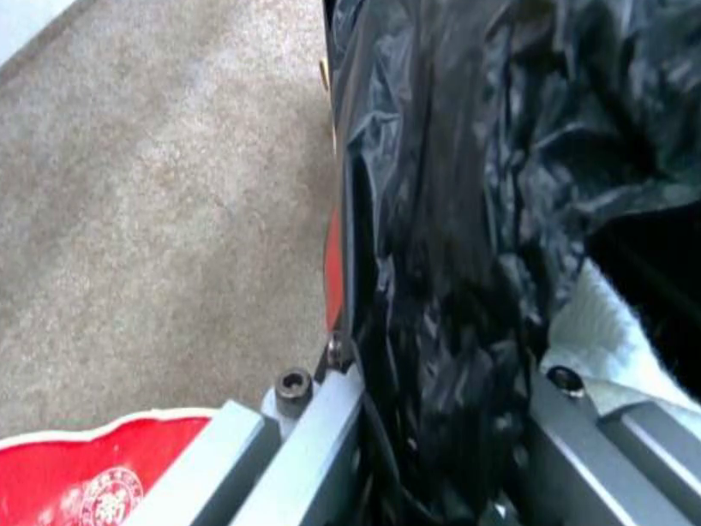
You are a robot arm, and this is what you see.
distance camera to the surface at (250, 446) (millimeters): 85
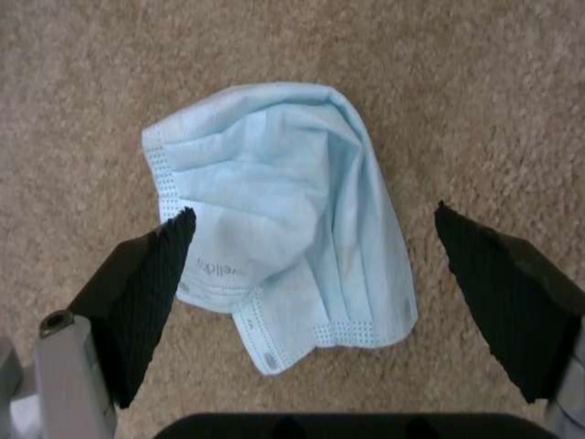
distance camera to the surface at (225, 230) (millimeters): 129
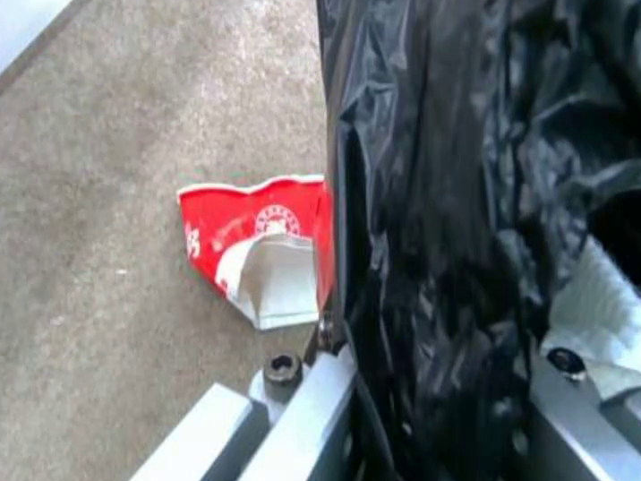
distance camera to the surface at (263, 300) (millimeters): 379
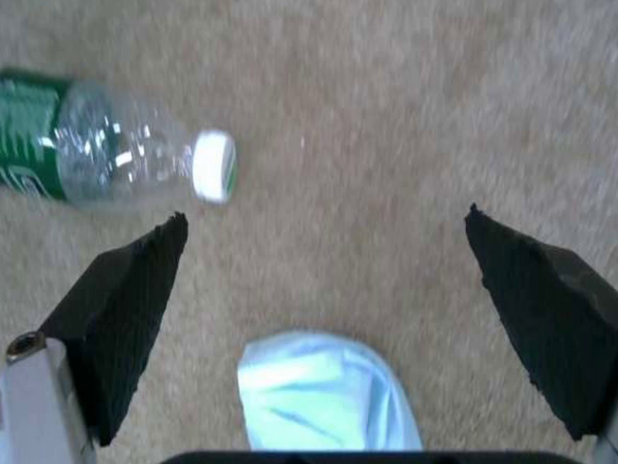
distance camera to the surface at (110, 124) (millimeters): 205
